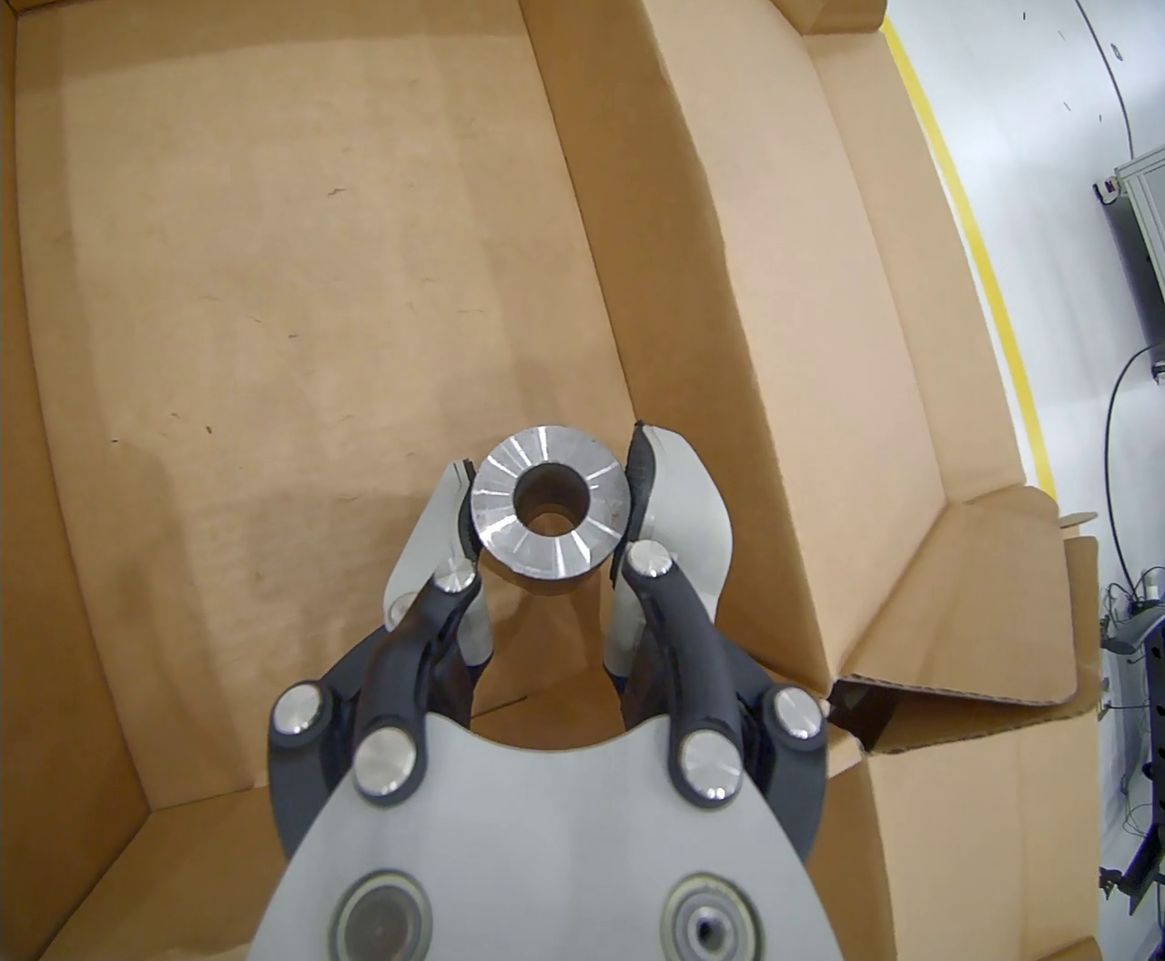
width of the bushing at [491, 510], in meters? 0.041
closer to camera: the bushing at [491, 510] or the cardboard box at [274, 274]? bushing
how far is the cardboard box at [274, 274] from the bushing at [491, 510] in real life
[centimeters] 12.4
